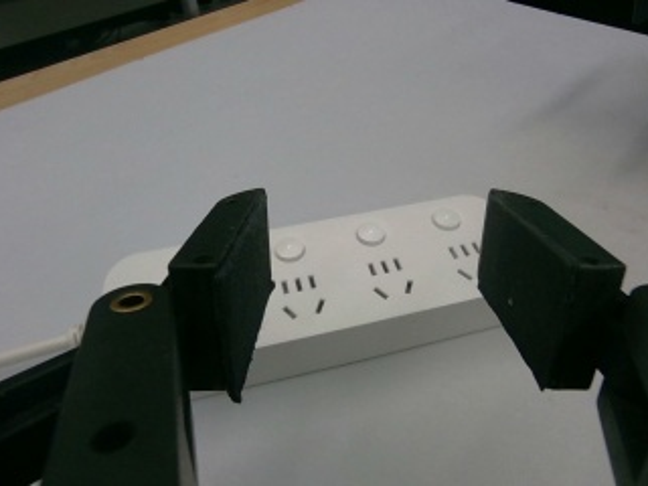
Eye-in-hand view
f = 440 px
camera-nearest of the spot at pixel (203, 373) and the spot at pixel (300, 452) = spot at pixel (203, 373)
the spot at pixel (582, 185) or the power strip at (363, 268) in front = power strip at (363, 268)
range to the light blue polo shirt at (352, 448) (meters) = Can't see any light blue polo shirt.
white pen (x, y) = No white pen in view.
